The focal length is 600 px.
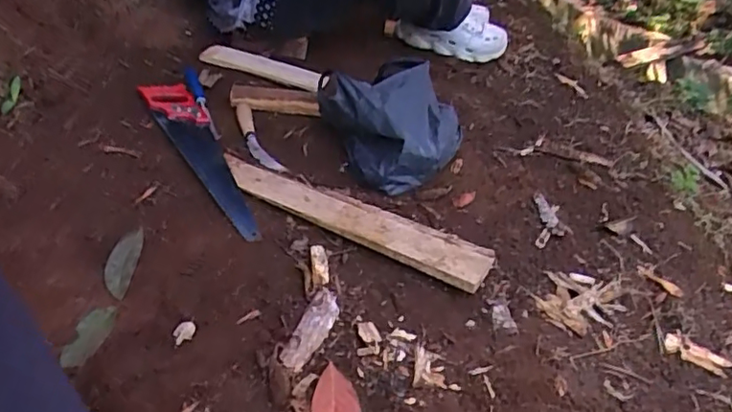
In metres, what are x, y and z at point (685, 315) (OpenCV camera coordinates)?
(0.469, 0.161, 0.885)

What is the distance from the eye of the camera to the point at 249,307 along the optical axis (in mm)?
808

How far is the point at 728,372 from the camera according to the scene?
2.725ft

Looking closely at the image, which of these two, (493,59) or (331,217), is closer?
(331,217)

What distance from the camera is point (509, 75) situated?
4.810 feet

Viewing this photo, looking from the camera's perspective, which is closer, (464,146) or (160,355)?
(160,355)

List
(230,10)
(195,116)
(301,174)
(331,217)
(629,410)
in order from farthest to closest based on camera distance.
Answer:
(230,10)
(195,116)
(301,174)
(331,217)
(629,410)

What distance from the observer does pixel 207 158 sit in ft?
3.604

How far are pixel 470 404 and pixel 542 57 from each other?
1.153 m

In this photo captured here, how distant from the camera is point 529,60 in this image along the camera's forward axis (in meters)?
1.581

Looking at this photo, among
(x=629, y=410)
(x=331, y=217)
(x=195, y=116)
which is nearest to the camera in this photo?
(x=629, y=410)

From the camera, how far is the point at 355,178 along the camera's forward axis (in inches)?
41.68

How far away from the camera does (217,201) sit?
99.2cm

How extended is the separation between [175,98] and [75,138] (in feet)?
0.711

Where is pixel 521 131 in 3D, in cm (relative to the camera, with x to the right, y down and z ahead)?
(33.0, -15.8, 128.1)

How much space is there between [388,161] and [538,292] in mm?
346

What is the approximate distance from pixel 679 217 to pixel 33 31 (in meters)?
1.288

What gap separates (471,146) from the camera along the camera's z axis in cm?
118.7

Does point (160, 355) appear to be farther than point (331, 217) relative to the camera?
No

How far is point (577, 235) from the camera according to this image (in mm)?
987

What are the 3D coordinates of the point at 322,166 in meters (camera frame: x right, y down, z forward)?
(-0.080, -0.073, 1.110)

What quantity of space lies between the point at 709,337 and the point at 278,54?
3.362 feet

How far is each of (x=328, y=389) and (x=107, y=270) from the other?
1.138 ft
